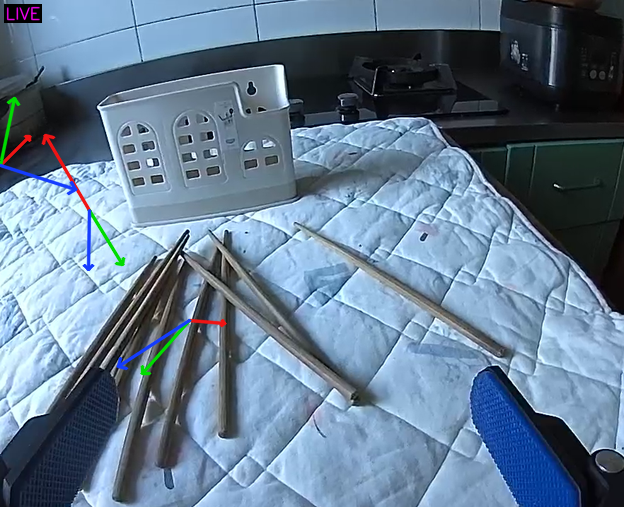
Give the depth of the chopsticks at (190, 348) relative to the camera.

296 millimeters

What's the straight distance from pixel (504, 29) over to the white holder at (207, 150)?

862 millimeters

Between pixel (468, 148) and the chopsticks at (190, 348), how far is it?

638 millimeters

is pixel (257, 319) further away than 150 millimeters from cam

Yes

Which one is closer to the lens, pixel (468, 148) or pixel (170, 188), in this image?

Pixel (170, 188)

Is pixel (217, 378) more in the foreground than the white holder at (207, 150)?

Yes

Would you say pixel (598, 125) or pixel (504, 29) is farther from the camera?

Pixel (504, 29)

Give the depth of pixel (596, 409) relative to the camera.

215 millimeters

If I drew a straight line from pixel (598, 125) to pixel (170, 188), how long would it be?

837 millimeters

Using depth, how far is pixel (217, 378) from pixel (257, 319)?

53 millimeters

